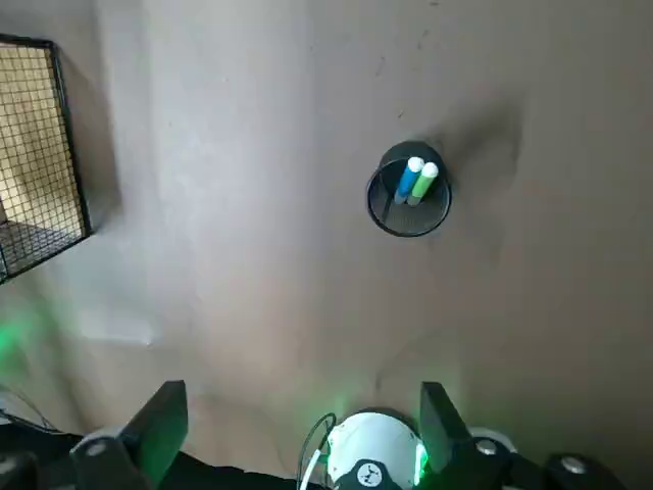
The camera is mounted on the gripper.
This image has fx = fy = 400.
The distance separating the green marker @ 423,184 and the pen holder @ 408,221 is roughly 0.070 m.
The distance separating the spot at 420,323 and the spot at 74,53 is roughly 0.616 m.
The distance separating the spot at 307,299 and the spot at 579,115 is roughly 0.430 m.
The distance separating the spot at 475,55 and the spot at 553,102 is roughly 0.100 m.
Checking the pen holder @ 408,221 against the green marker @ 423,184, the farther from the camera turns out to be the pen holder.
